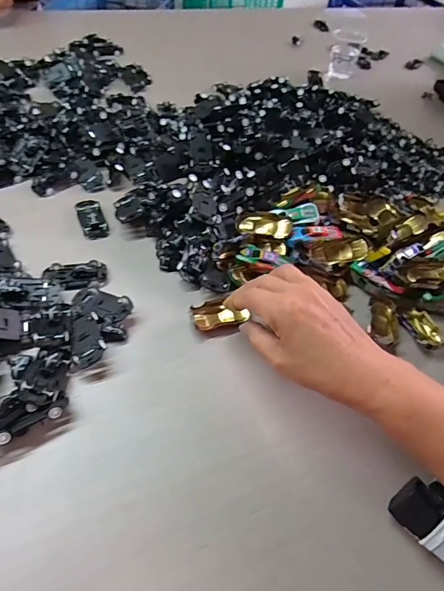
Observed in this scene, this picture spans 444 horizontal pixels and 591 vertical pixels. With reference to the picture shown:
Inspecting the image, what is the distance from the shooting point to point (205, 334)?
0.40 metres

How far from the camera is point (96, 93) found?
68.5 centimetres

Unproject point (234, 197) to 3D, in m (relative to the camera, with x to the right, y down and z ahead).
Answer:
(0.014, -0.117, 0.490)

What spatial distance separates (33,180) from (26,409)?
325mm

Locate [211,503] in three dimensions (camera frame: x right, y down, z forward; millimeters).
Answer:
(-8, 157, 308)

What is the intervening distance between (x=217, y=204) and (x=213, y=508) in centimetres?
31.4

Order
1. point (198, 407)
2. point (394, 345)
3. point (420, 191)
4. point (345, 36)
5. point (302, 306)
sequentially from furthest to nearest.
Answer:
point (345, 36) → point (420, 191) → point (394, 345) → point (198, 407) → point (302, 306)

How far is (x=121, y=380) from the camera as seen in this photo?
0.37 meters

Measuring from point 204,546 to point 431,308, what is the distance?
0.32 metres

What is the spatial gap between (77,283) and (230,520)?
0.874ft

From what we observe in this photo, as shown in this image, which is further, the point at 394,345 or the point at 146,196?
the point at 146,196

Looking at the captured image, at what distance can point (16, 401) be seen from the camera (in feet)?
1.06

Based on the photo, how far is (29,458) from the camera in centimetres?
31.9

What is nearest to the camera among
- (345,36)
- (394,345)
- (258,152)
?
(394,345)

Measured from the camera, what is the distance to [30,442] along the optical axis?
0.33 meters

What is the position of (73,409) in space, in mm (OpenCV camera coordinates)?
(-126, 97, 347)

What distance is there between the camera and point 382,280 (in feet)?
1.44

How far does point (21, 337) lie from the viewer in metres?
0.37

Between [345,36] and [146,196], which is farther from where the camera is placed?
[345,36]

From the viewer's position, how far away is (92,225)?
18.80 inches

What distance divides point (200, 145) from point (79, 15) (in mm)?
876

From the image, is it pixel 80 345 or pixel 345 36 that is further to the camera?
pixel 345 36

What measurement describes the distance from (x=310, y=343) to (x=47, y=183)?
0.40 meters
